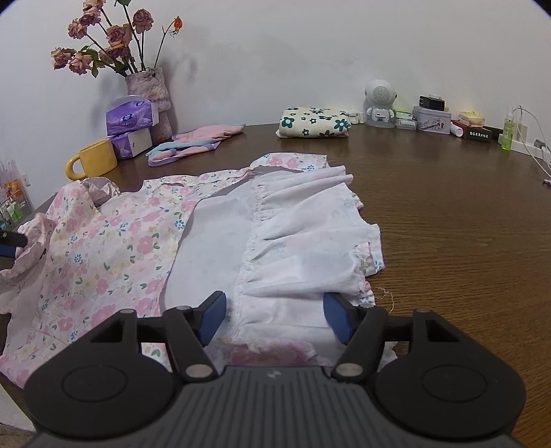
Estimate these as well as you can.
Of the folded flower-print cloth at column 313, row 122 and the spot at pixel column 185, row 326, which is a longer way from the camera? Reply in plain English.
Between the folded flower-print cloth at column 313, row 122 and the spot at pixel column 185, row 326, the more distant from the lens is the folded flower-print cloth at column 313, row 122.

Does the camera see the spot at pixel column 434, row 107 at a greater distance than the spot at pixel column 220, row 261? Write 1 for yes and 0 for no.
1

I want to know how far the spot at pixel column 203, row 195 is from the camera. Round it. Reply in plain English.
From the lens, the spot at pixel column 203, row 195 is about 0.30 m away.

